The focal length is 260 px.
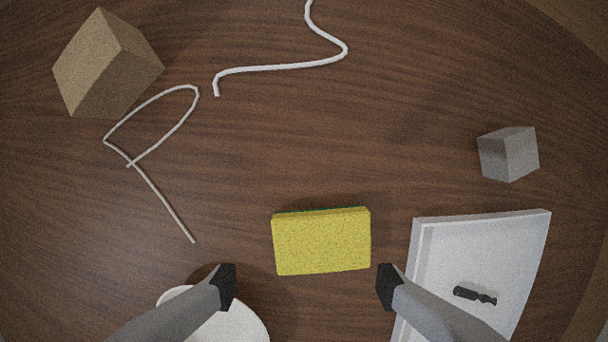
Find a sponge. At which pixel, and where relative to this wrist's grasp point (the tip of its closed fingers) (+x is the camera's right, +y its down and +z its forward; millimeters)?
(321, 239), offset (14, 1, 87)

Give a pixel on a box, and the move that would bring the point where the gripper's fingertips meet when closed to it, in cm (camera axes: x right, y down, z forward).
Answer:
(105, 67), offset (-15.8, -14.0, 2.1)

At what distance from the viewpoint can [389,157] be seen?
0.236 m

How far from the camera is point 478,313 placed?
258 millimetres

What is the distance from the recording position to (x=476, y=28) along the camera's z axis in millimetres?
217

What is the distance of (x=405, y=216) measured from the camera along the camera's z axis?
0.797ft

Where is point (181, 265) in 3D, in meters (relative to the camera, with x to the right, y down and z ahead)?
(-0.133, 0.103, 0.250)

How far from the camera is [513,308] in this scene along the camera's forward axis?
0.851ft

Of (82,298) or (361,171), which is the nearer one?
(361,171)

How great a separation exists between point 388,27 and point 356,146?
0.125 meters

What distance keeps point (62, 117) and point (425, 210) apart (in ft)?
1.476

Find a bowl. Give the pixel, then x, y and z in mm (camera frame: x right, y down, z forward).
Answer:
(225, 323), at (-90, 176, 255)

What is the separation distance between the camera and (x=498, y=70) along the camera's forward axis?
223 millimetres

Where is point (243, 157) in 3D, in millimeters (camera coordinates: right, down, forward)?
(-56, -13, 236)

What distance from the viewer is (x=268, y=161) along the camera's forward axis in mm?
236

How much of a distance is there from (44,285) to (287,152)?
499 millimetres

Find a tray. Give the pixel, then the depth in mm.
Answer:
(477, 263), 248 mm

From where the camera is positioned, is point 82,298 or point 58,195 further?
point 82,298

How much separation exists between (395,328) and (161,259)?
280 millimetres

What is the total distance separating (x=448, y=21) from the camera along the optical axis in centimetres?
21.7

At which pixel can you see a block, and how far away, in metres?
(508, 153), 0.188 metres
